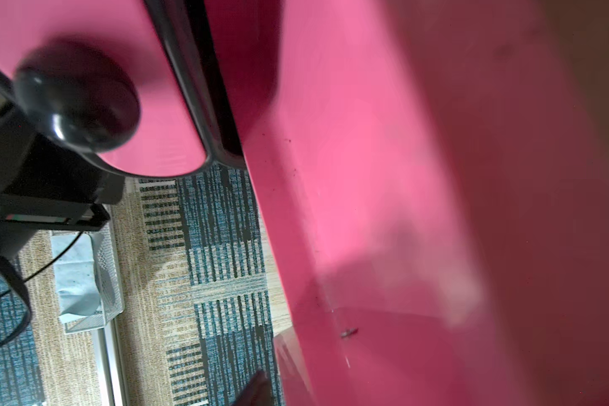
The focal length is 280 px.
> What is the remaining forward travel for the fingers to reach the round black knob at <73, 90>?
2.4 centimeters in the pointing direction.
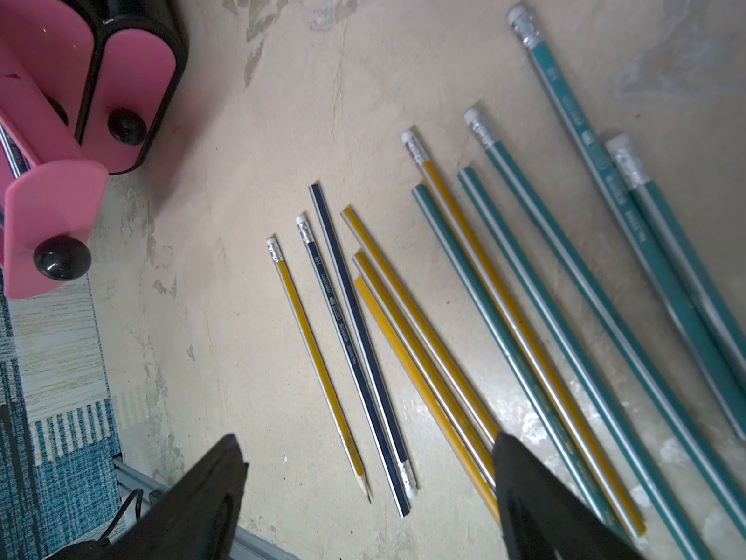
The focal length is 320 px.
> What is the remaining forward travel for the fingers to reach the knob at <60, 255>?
14.1 centimeters in the pointing direction.
